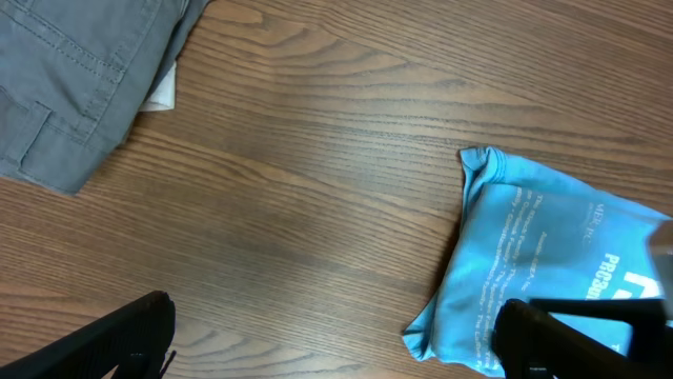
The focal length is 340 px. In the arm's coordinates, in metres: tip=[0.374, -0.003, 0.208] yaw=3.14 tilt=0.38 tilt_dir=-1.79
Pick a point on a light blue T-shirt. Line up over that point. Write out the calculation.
Light blue T-shirt: at (552, 245)
Going straight down, the gripper lands at: (316, 207)
Error right in the image ≈ 0.206 m
Error up in the image ≈ -0.030 m
Image right, in the arm's axes = (cos(yaw), sin(yaw)) = (cos(3.14), sin(3.14)) = (-1.000, 0.002)
Image up, in the arm's axes = (-sin(yaw), cos(yaw)) = (-0.002, -1.000)
Move = error right * image right + error up * image up = 0.206 * (-1.000, 0.002) + (-0.030) * (-0.002, -1.000) = (-0.206, 0.030) m
Goal = tip + move = (0.374, -0.003) + (-0.206, 0.030) = (0.168, 0.027) m
Distance to move = sqrt((-0.206)^2 + 0.030^2) = 0.208 m
Lined up before moving (within 0.02 m)? 0.208 >= 0.02, so no
